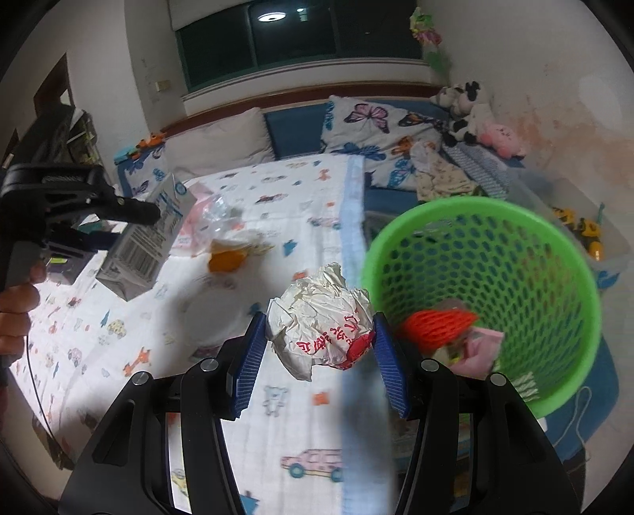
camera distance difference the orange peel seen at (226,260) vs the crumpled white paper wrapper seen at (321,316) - 6.6 inches.
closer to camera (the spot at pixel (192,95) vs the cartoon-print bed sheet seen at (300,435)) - The cartoon-print bed sheet seen at (300,435).
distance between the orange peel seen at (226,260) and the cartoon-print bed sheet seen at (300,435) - 8.1 inches.
